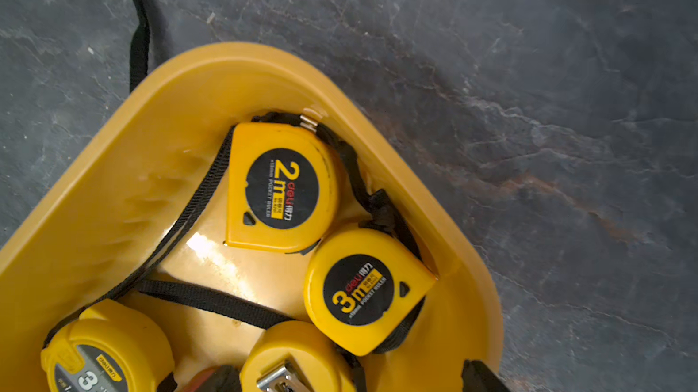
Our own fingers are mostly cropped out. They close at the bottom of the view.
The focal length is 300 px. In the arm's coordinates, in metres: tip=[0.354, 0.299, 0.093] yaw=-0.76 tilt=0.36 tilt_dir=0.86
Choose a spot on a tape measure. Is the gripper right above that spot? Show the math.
Tape measure: at (108, 363)
Where the gripper would land: (352, 317)
Error right in the image ≈ -0.123 m
Error up in the image ≈ -0.022 m
Image right, in the arm's axes = (cos(yaw), sin(yaw)) = (cos(-0.76), sin(-0.76)) = (0.725, -0.689)
Image up, in the arm's axes = (-sin(yaw), cos(yaw)) = (0.689, 0.725)
Move = error right × image right + error up × image up = -0.123 × (0.725, -0.689) + (-0.022) × (0.689, 0.725) = (-0.104, 0.069) m
New position = tip + move = (0.354, 0.299) + (-0.104, 0.069) = (0.250, 0.368) m
Length of the move = √((-0.104)² + 0.069²) = 0.125 m
Lined up (within 0.02 m)? 0.125 ≥ 0.02, so no
